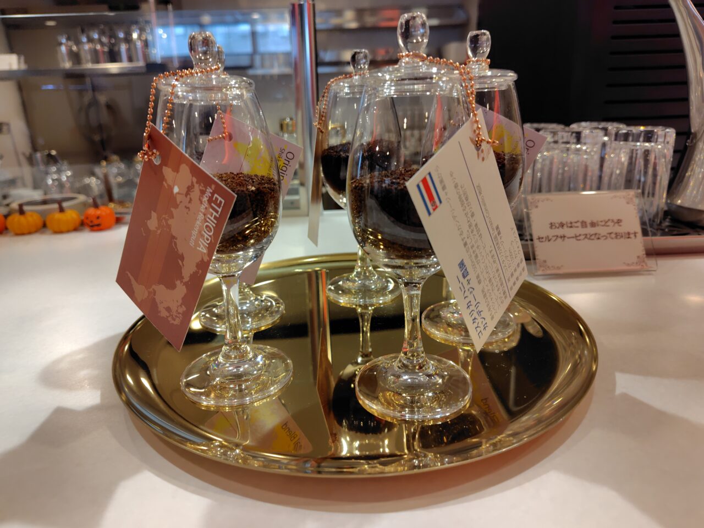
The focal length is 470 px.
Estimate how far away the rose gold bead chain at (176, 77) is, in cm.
20.6
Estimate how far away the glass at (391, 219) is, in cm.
21.8
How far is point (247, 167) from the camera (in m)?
0.20
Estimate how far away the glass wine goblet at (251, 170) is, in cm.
23.3
